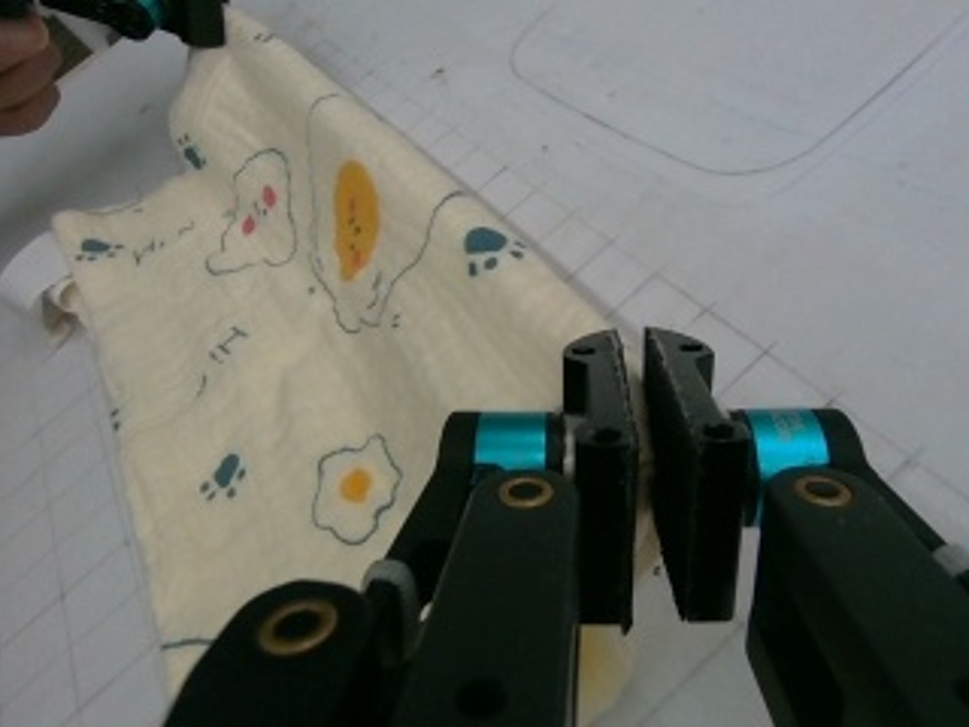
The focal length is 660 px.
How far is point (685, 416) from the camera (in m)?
0.08
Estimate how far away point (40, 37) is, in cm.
26.6
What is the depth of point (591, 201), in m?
0.20
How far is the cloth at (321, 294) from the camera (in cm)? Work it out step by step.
Physical span ≈ 13.9 cm
Edges: (133, 520), (431, 165)
Span in pixels = √((431 - 133)² + (520 - 165)²) = 463 px
Depth = focal length × physical span / span in pixels = 660 × 13.9 / 463 = 19.8 cm
